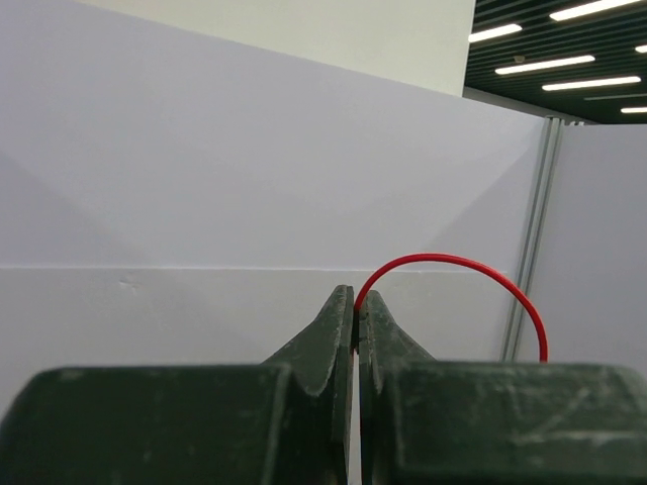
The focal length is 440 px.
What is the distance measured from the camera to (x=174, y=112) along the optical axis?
65.3cm

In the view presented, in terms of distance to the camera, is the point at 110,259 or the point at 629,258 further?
the point at 629,258

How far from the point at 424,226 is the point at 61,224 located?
2.035ft

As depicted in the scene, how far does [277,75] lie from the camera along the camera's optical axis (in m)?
0.699

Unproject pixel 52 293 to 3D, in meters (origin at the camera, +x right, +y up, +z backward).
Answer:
(-0.375, -0.071, -0.638)

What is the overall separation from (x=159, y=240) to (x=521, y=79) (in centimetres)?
470.3

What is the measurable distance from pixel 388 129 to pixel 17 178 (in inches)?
22.39

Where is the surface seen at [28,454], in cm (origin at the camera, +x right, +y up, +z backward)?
(-2.0, -1.5, -3.2)

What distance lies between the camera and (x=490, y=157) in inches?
36.07

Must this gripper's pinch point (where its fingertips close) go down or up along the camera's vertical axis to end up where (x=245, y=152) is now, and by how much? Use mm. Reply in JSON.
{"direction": "up", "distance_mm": 162}

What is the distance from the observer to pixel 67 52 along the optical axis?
58.8 cm

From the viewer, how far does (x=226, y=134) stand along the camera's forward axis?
0.688 metres

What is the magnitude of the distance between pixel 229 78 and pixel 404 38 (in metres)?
0.425

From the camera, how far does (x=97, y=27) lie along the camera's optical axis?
595 millimetres

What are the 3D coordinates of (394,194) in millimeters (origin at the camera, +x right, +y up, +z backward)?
(140, 93, -837)

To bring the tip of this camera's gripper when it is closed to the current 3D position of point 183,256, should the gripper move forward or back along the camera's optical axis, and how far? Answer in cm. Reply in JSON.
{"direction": "forward", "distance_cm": 55.2}

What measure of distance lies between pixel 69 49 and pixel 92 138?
0.372ft

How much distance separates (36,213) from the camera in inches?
24.12

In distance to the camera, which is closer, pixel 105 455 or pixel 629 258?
pixel 105 455

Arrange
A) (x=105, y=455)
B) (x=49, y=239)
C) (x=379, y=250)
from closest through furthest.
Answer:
(x=105, y=455) < (x=49, y=239) < (x=379, y=250)

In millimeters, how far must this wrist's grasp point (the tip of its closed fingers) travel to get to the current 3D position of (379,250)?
707

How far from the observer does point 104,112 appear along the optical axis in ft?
2.031

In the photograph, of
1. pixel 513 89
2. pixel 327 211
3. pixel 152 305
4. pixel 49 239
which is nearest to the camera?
pixel 49 239

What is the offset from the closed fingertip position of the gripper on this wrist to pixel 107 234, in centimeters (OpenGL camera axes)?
(-31.8, 2.9, -50.3)

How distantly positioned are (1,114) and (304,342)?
0.647 meters

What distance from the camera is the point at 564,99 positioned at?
186.43 inches
